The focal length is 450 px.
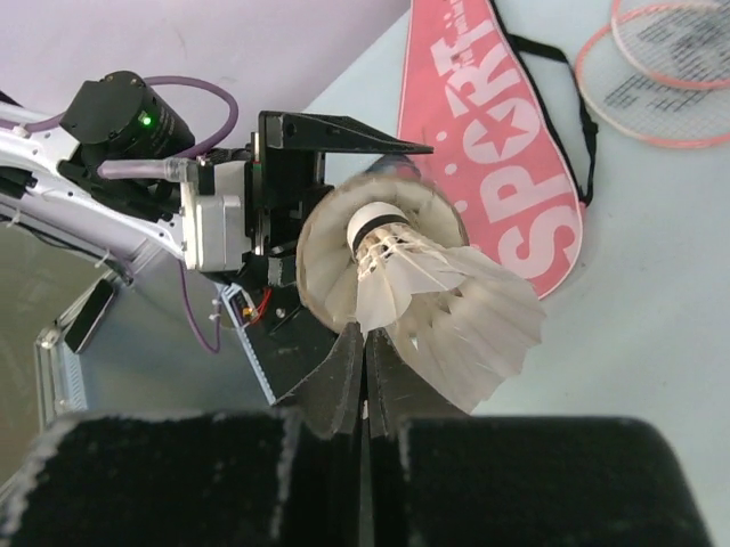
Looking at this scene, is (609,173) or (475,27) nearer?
(609,173)

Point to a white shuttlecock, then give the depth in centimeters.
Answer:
(426, 285), 14.2 centimeters

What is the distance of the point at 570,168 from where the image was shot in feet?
1.75

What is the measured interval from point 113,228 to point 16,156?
0.47m

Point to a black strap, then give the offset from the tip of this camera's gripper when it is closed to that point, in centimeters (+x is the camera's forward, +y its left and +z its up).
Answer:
(587,137), offset (39.7, -27.0, 18.8)

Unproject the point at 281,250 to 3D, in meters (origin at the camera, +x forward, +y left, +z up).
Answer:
(0.303, 0.060, 0.018)

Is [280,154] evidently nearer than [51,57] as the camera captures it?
Yes

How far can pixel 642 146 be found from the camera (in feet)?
1.69

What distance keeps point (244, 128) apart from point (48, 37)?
32.6cm

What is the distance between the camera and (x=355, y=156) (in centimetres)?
72.8

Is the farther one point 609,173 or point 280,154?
point 609,173

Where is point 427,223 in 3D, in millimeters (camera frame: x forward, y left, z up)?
(191, -24, 22)

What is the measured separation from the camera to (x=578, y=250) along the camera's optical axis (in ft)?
1.59

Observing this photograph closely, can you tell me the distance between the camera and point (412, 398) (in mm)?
82

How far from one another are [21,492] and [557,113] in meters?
0.65

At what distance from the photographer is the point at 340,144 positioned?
0.976 feet

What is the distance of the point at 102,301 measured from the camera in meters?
0.90

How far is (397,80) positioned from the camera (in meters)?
0.75

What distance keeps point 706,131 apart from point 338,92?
568mm
